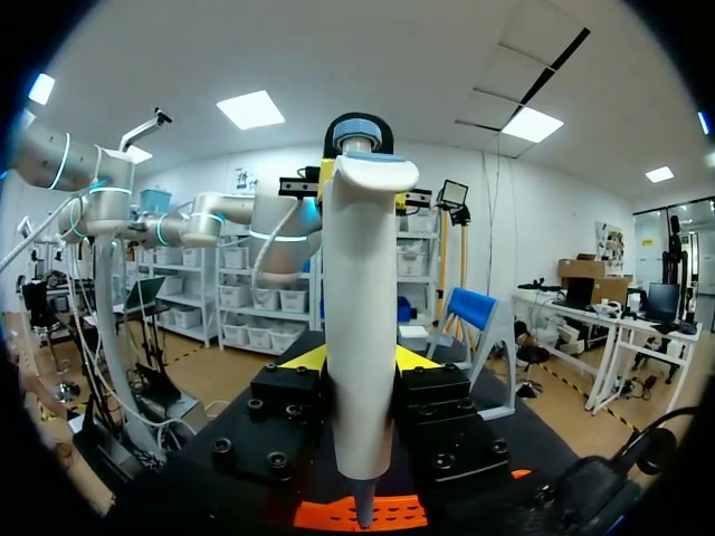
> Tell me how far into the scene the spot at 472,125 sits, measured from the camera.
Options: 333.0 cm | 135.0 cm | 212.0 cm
212.0 cm
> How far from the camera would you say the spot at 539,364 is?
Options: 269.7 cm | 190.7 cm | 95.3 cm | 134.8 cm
190.7 cm
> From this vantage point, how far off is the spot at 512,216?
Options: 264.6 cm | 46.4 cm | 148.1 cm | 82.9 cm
264.6 cm
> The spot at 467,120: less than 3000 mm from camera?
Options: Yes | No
Yes
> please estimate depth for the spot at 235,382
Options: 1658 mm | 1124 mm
1658 mm
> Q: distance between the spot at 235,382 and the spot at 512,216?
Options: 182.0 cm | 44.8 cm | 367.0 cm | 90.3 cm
367.0 cm
